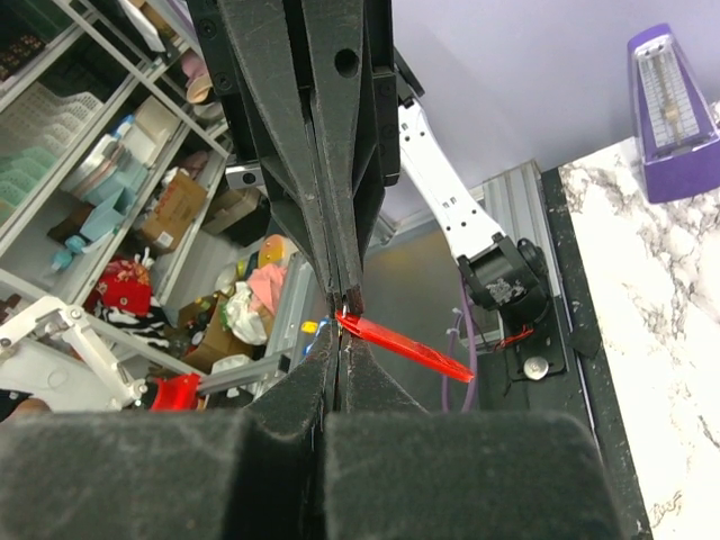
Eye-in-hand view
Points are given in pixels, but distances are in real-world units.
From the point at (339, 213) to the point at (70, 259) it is two hundred thirty-five centimetres.
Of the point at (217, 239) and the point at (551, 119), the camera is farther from the point at (217, 239).
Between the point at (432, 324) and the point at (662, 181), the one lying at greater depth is the point at (432, 324).
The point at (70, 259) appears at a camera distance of two hundred five centimetres.
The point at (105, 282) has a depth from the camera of one hundred eighty-three centimetres.
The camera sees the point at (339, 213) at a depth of fourteen centimetres.
